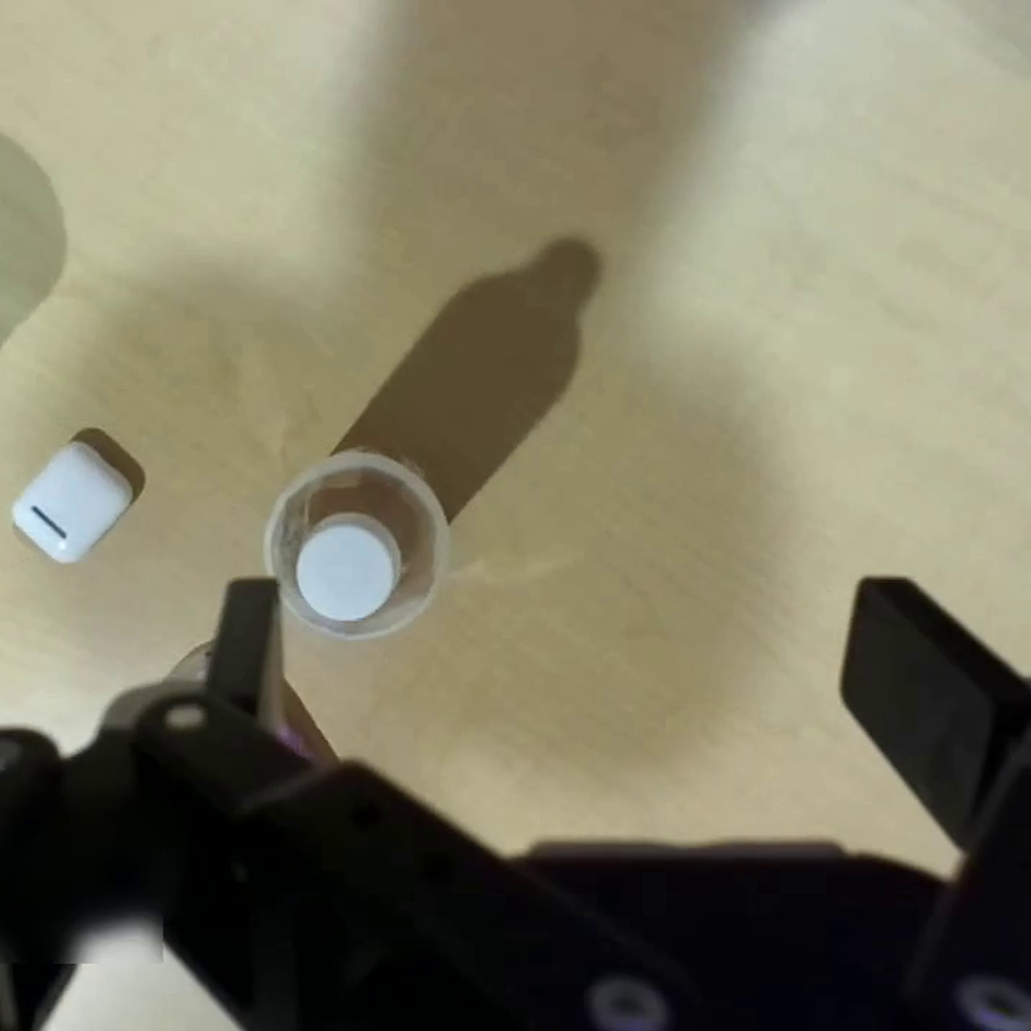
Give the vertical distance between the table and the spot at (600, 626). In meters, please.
0.000 m

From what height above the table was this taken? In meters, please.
0.520 m

